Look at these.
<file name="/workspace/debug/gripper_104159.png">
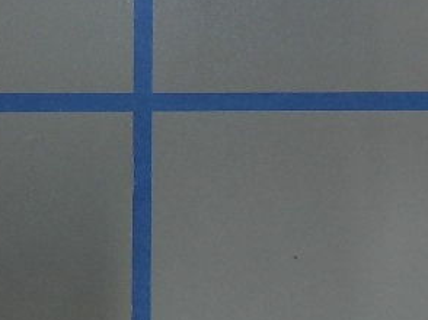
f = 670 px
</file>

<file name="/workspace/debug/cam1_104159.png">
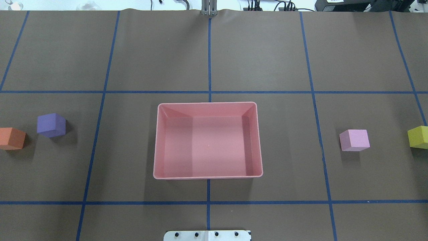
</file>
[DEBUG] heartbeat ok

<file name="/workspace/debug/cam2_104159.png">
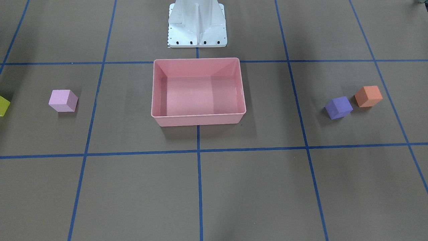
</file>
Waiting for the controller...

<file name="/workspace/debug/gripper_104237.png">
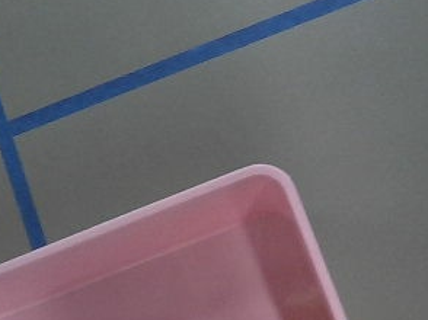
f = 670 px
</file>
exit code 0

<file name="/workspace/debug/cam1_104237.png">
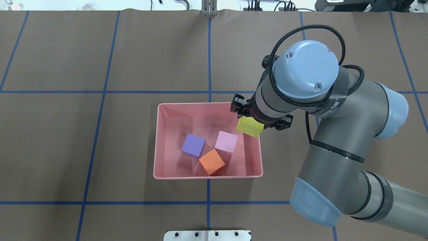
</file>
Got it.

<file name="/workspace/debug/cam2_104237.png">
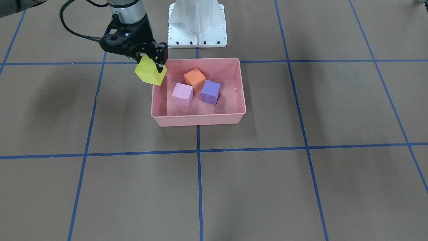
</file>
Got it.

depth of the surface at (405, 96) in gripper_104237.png 36.9 centimetres
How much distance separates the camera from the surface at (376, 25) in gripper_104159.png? 36.5 centimetres
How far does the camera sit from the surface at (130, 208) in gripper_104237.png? 39.0 centimetres
